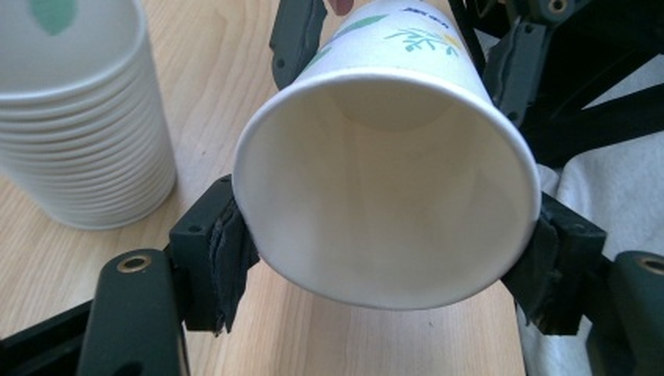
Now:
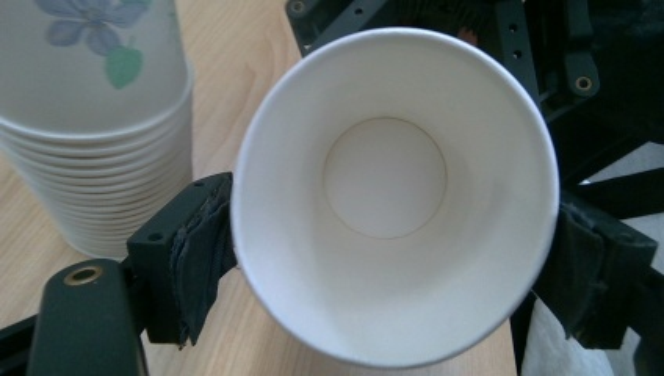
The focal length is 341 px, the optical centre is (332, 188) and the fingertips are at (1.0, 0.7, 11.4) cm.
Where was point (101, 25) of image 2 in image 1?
out of view
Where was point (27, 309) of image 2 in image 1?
[19, 284]
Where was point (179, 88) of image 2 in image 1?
[131, 31]
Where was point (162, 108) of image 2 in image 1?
[115, 56]
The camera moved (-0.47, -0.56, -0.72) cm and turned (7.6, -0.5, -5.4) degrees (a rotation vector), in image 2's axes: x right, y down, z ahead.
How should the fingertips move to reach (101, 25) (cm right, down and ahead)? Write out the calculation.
Same point in image 1: out of view, so can't triangulate
Depth by eye ≈ 9.5 cm
Right of the camera = (x - centre x) * depth / focal length = (101 - 332) * 9.5 / 341 = -6.4 cm
Down from the camera = (y - centre y) * depth / focal length = (25 - 188) * 9.5 / 341 = -4.5 cm
From the fingertips = (right, down, depth) - fingertips = (-6.4, -4.5, 9.5) - (1.0, 0.7, 11.4) = (-7.4, -5.2, -1.9) cm
Between the fingers? no
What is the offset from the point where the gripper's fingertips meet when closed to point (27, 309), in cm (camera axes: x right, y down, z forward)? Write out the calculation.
Same point in image 1: (19, 284)
Lens distortion: small
Without the rotation = (19, 284) rotated by (-7.6, 0.5, 5.4) degrees = (2, 302)
Shift in x = 2 - 27 = -25 px
Pixels from centre = 2 - 332 = -330 px
Depth = (focal length * move right - pixels from centre * move ahead) / shift = (341 * (-0.47) - (-330) * (-0.72)) / (-25) = (-160.27 - 237.6) / (-25) = -397.87 / (-25) = 15.9 cm
Right of the camera = (x - centre x) * depth / focal length = (27 - 332) * 15.9 / 341 = -14.2 cm
Down from the camera = (y - centre y) * depth / focal length = (309 - 188) * 15.9 / 341 = 5.6 cm
From the fingertips = (right, down, depth) - fingertips = (-14.2, 5.6, 15.9) - (1.0, 0.7, 11.4) = (-15.2, 4.9, 4.5) cm
Between the fingers? no
